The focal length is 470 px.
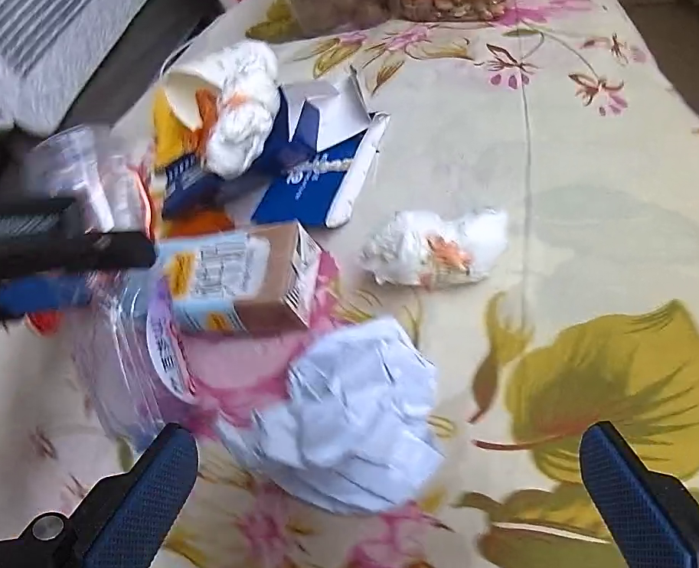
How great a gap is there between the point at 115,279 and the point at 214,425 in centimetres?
9.4

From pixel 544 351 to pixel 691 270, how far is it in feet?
0.301

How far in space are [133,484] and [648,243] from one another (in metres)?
0.243

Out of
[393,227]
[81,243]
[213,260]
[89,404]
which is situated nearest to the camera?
[81,243]

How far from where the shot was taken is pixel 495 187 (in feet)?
0.838

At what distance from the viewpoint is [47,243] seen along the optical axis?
0.473 ft

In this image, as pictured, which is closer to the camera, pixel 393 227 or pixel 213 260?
pixel 393 227

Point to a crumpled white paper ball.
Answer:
(361, 419)

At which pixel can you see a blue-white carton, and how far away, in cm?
(315, 166), 28.9 cm

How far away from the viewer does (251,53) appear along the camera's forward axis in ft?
1.151

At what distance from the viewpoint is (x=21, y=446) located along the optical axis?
288 millimetres

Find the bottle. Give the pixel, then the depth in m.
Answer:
(139, 350), 0.216 m

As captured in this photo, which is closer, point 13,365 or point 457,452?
point 457,452

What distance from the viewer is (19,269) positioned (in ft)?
0.457

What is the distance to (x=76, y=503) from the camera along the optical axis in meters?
0.246

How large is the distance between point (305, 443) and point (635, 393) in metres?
0.145

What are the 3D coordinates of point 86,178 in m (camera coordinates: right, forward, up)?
(-0.124, 0.193, 0.050)

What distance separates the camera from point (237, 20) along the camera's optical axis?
0.487m

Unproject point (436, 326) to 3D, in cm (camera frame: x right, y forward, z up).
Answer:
(4.3, 22.8, -2.1)

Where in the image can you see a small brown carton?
(239, 281)

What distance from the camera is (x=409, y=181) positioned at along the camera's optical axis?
279 millimetres
